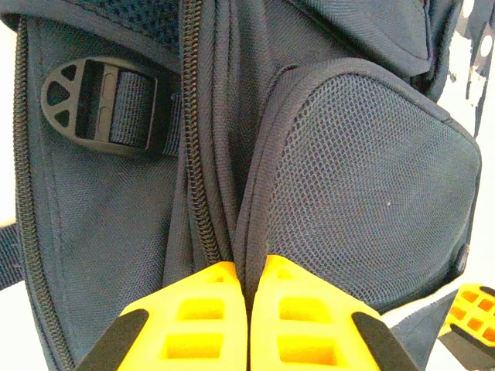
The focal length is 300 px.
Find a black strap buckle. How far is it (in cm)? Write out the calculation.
Pixel: (107, 103)
Endpoints: (96, 149), (118, 58)
Size in the image = sqrt((118 - 96)^2 + (149 - 58)^2) = 94 px
True size ≈ 3.2 cm
Distance = focal length * true size / size in the image = 300 * 3.2 / 94 = 10.2 cm
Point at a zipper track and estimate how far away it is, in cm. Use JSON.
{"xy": [191, 18], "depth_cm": 8.7}
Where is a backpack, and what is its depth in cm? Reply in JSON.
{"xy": [193, 134], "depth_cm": 9.2}
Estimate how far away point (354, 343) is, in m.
0.054
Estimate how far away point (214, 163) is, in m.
0.094
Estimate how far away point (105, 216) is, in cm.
11.7
